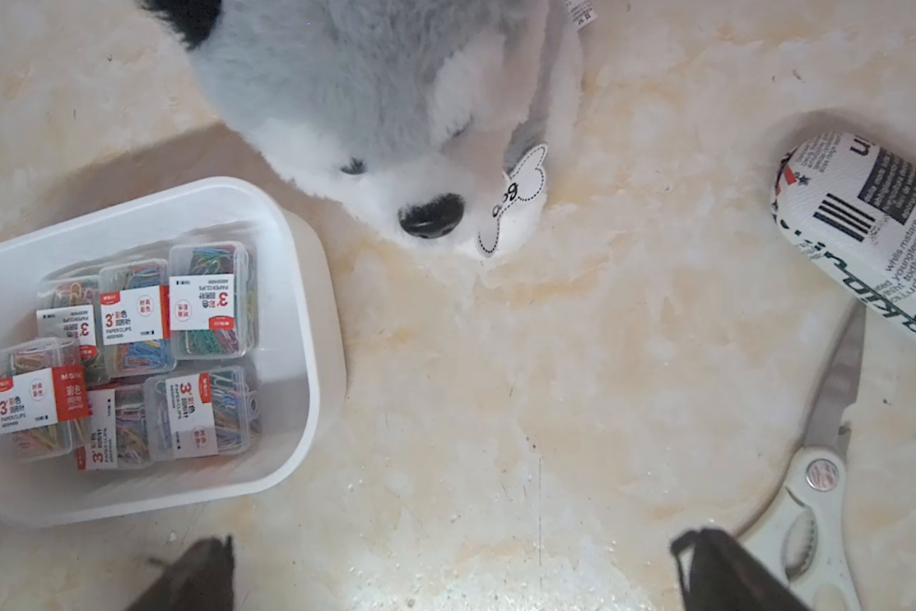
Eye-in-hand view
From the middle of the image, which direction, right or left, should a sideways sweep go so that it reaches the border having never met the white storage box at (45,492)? right
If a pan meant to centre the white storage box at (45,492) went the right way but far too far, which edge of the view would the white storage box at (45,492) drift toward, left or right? right
